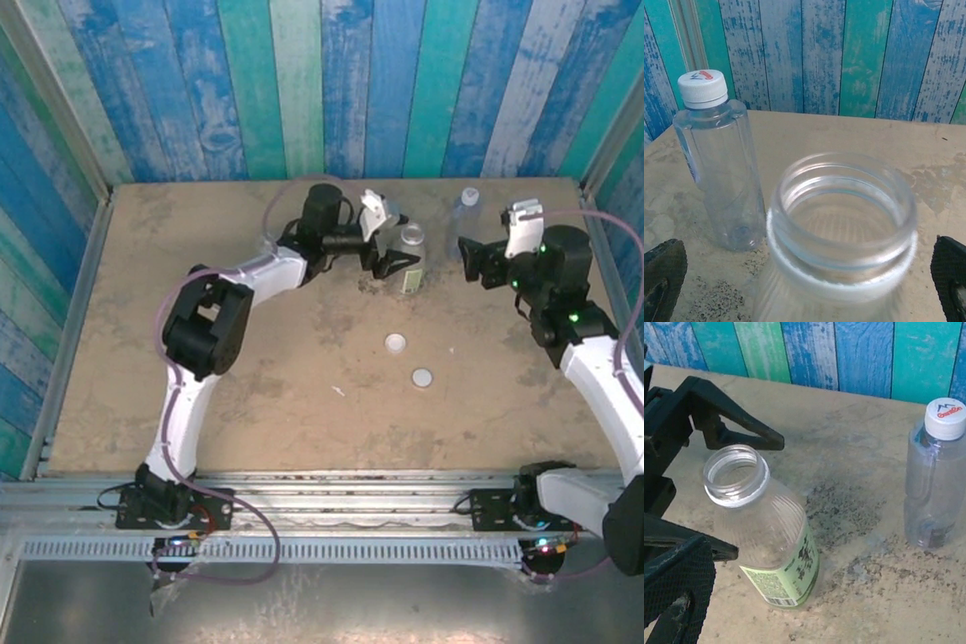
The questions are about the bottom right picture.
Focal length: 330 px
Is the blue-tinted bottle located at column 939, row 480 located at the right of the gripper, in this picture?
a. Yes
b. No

a.

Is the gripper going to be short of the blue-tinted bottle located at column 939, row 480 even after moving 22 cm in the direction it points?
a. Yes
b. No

b.

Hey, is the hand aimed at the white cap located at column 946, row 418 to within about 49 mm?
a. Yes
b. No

b.

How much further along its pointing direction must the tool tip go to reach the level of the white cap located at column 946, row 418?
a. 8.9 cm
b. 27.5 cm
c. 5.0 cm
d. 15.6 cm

d.

